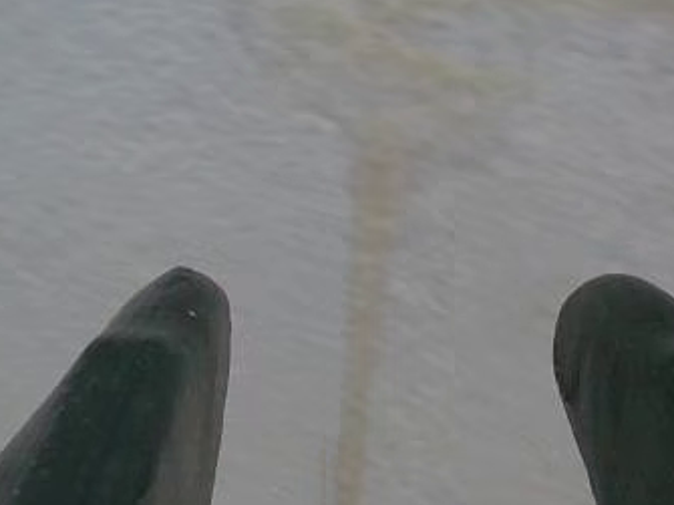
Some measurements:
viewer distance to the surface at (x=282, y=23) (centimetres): 15.7
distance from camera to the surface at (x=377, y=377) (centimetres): 19.2
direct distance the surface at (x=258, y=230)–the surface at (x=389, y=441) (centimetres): 6.3
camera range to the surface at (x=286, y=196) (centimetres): 17.6
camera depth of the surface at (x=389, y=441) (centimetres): 20.2
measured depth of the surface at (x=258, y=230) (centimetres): 18.3
